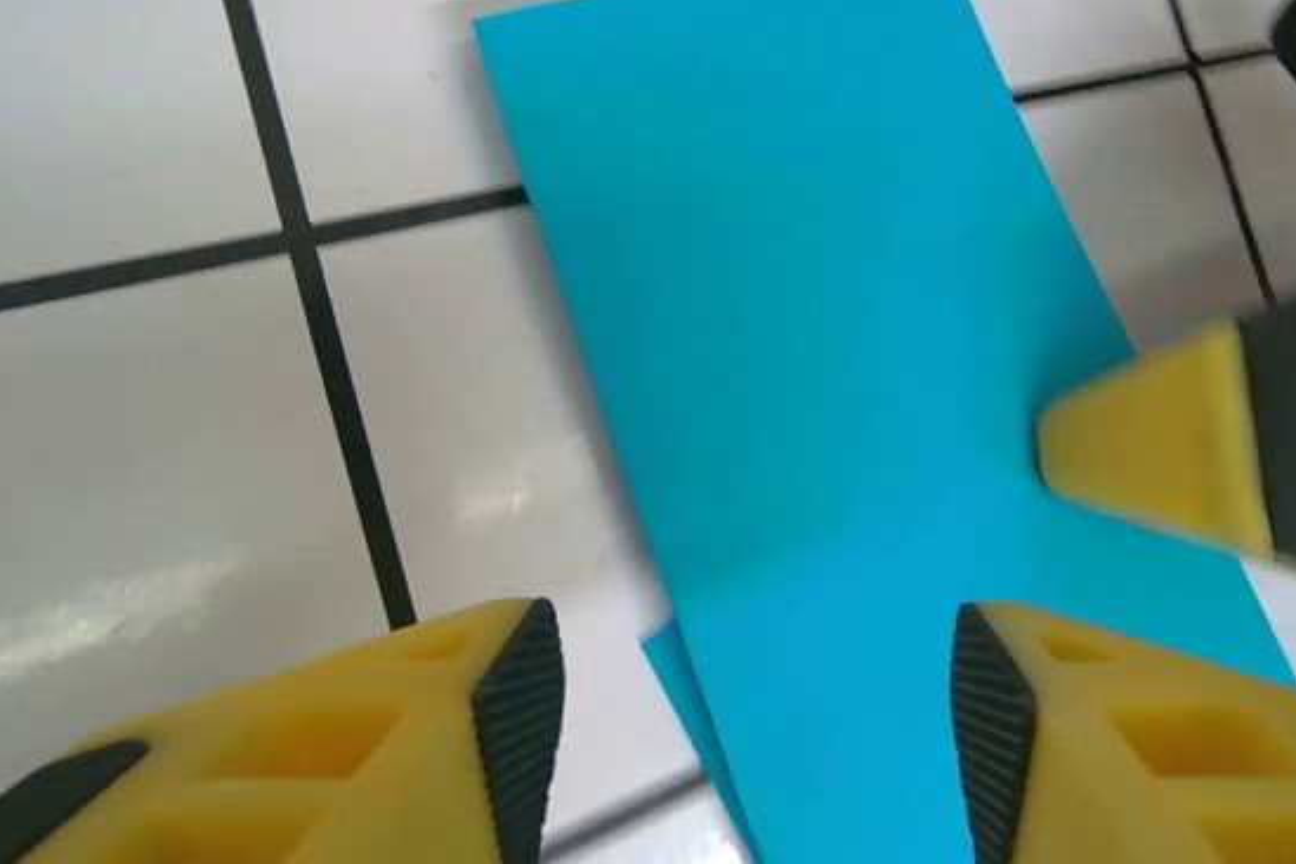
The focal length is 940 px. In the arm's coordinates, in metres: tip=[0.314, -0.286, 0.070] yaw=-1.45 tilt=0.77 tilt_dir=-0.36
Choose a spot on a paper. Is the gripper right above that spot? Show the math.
Paper: pixel (796, 322)
Spot straight below the gripper: (595, 587)
Gap right in the image ~ 0.033 m
Gap up in the image ~ 0.044 m
Image right, in the arm's axes = (cos(yaw), sin(yaw)) = (cos(-1.45), sin(-1.45)) = (0.121, -0.993)
Image up, in the arm's axes = (-sin(yaw), cos(yaw)) = (0.993, 0.121)
Move = gap right * image right + gap up * image up = 0.033 * (0.121, -0.993) + 0.044 * (0.993, 0.121) = (0.048, -0.027) m
Goal = tip + move = (0.314, -0.286) + (0.048, -0.027) = (0.362, -0.313) m
Distance to move = sqrt(0.048**2 + (-0.027)**2) = 0.055 m
Lined up (within 0.02 m)? 0.055 >= 0.02, so no
